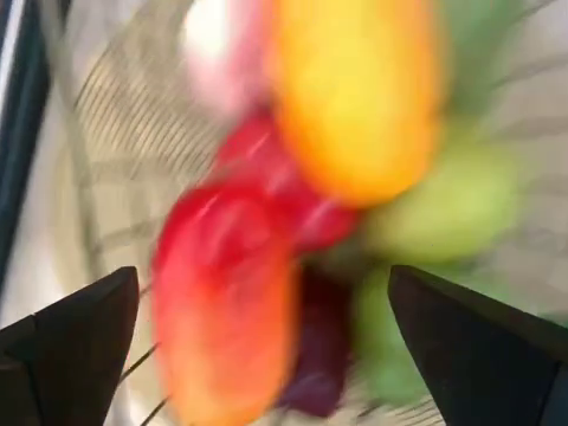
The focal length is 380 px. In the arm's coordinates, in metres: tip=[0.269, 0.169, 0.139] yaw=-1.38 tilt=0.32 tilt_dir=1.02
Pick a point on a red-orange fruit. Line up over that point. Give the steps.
Red-orange fruit: at (214, 295)
Spot straight below the gripper: (276, 259)
Offset right in the image ≈ -0.022 m
Offset up in the image ≈ -0.013 m
Image right, in the arm's axes = (cos(yaw), sin(yaw)) = (cos(-1.38), sin(-1.38)) = (0.190, -0.982)
Image up, in the arm's axes = (-sin(yaw), cos(yaw)) = (0.982, 0.190)
Move = offset right * image right + offset up * image up = -0.022 * (0.190, -0.982) + (-0.013) * (0.982, 0.190) = (-0.017, 0.019) m
Target = tip + move = (0.269, 0.169) + (-0.017, 0.019) = (0.252, 0.188) m
Length of the move = sqrt((-0.017)^2 + 0.019^2) = 0.025 m
Lined up to begin with (within 0.02 m)? 0.025 >= 0.02, so no
